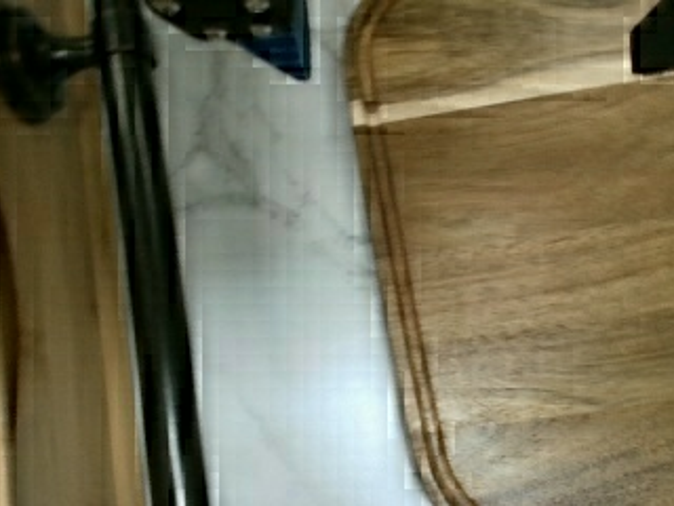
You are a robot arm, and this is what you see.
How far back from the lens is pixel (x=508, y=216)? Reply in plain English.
Pixel (x=508, y=216) sits 32.9 centimeters from the camera.
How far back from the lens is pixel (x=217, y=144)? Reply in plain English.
Pixel (x=217, y=144) sits 36.0 centimeters from the camera.
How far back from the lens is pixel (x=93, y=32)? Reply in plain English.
Pixel (x=93, y=32) sits 28.1 centimeters from the camera.
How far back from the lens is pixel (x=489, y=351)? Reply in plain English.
Pixel (x=489, y=351) sits 31.7 centimeters from the camera.
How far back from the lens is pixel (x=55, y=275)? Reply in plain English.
Pixel (x=55, y=275) sits 28.1 centimeters from the camera.
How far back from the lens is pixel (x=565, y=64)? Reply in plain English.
Pixel (x=565, y=64) sits 34.2 centimeters from the camera.
